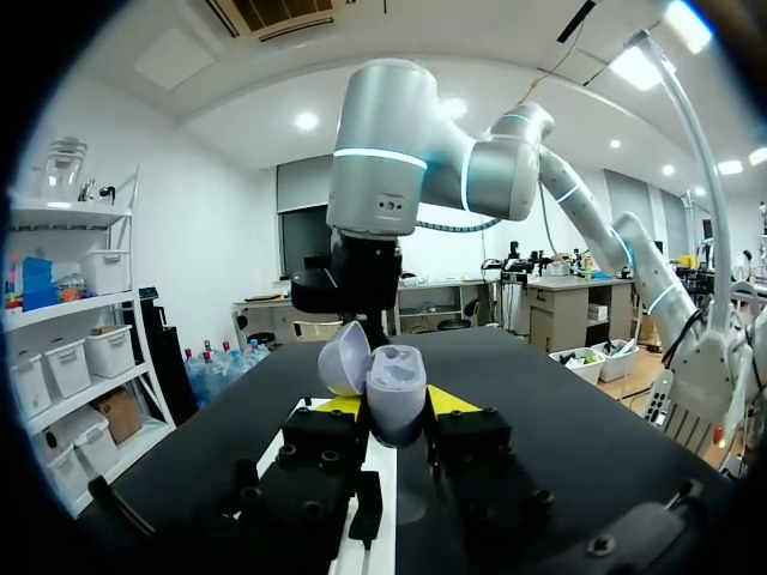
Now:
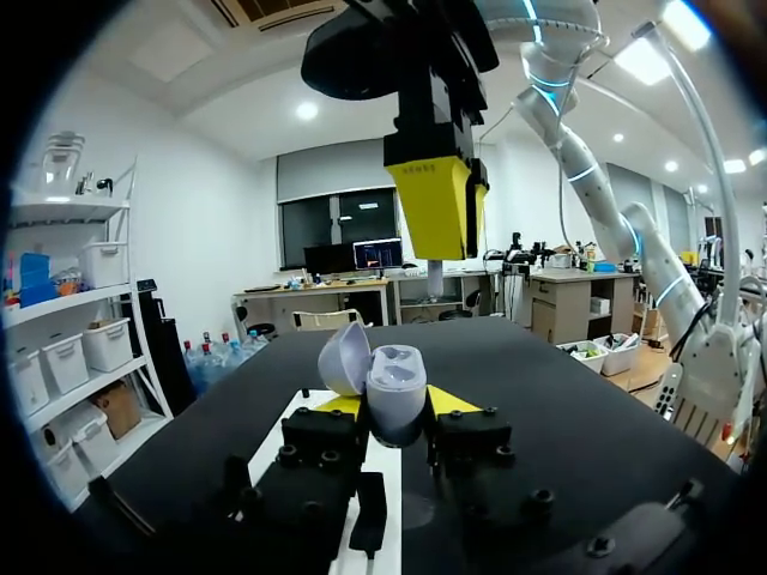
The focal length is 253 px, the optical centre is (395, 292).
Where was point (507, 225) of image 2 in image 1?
[504, 235]
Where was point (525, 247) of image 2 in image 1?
[523, 256]
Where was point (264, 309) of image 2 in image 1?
[264, 318]
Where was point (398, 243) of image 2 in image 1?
[397, 253]
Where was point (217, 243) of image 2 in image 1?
[218, 252]
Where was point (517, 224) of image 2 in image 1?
[513, 234]
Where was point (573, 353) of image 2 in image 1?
[571, 361]
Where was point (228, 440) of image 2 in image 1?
[235, 445]
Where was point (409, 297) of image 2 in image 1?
[408, 306]
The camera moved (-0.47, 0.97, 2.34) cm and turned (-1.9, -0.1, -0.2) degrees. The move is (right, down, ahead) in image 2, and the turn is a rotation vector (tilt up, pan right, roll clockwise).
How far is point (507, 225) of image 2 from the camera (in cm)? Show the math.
Match in image 1: (504, 235)
Lens distortion: too large to triangulate
Depth by eye ≈ 279.5 cm
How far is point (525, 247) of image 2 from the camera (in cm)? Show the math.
Match in image 1: (523, 256)
Lens distortion: too large to triangulate
Depth by eye ≈ 269.1 cm
